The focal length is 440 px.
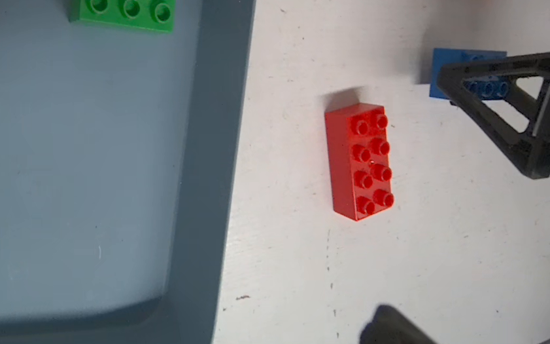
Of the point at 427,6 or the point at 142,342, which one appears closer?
the point at 142,342

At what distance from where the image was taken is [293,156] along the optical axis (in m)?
0.297

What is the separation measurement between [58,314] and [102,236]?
0.042m

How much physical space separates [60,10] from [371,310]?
289 mm

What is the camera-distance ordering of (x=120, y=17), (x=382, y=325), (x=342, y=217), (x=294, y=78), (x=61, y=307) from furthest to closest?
(x=342, y=217), (x=294, y=78), (x=61, y=307), (x=120, y=17), (x=382, y=325)

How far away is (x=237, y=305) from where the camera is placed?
0.293 metres

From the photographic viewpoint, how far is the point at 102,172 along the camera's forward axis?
0.221m

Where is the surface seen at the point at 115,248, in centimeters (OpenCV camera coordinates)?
(-8.6, 3.9, 23.5)

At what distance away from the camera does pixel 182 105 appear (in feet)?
0.792

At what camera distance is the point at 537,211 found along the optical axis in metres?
0.469

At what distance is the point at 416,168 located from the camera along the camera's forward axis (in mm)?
367

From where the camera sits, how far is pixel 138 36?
21.7cm

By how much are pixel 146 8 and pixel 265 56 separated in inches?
3.57

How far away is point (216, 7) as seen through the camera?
0.227 metres

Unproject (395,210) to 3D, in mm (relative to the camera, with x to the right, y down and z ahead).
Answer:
(80, 21, 362)

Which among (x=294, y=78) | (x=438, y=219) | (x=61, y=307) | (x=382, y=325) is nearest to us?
(x=382, y=325)

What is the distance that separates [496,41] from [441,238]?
150mm

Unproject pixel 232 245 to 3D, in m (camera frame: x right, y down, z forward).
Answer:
(-0.028, 0.040, 0.282)

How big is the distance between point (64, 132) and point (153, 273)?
9.2 cm

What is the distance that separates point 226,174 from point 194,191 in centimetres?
2.7

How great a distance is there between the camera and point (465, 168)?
0.400m

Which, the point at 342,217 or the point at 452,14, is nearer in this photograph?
the point at 342,217

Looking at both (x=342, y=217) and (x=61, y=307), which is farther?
(x=342, y=217)
